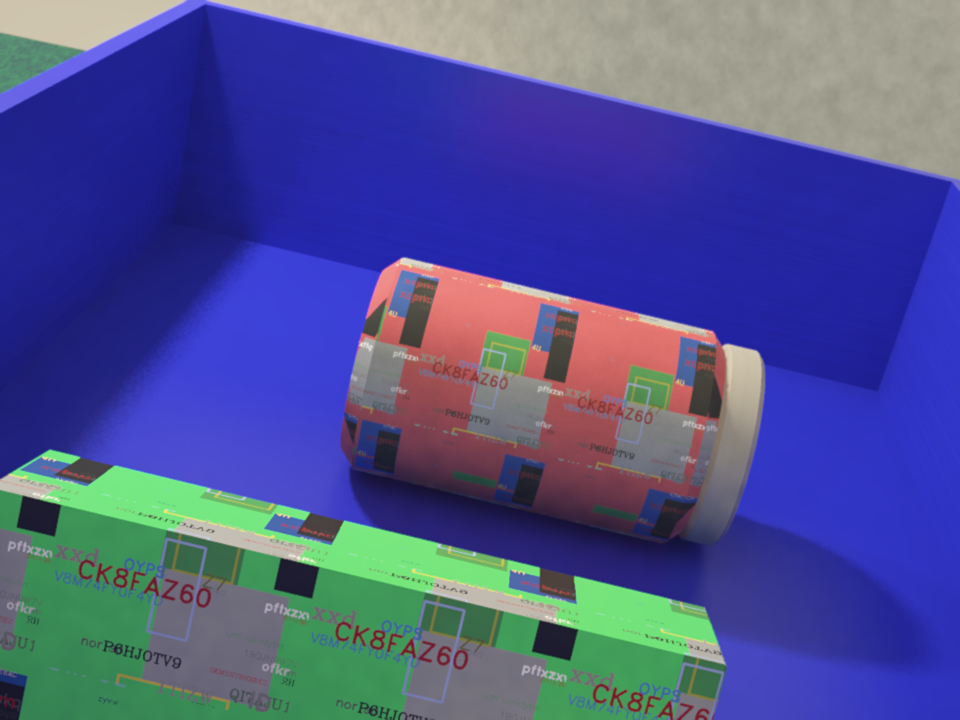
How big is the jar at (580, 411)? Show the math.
Physical size: about 14.5 cm
Endpoints: (356, 358), (753, 453)
Apparent size = sqrt((753 - 356)^2 + (453 - 358)^2) = 408 px
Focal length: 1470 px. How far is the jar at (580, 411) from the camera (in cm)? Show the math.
Depth = focal length * physical size / apparent size = 1470 * 14.5 / 408 = 52.2 cm
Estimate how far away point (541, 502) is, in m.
0.542
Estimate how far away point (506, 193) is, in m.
0.757
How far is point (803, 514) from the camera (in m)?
0.620
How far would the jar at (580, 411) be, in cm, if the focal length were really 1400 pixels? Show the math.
Depth = focal length * physical size / apparent size = 1400 * 14.5 / 408 = 49.8 cm
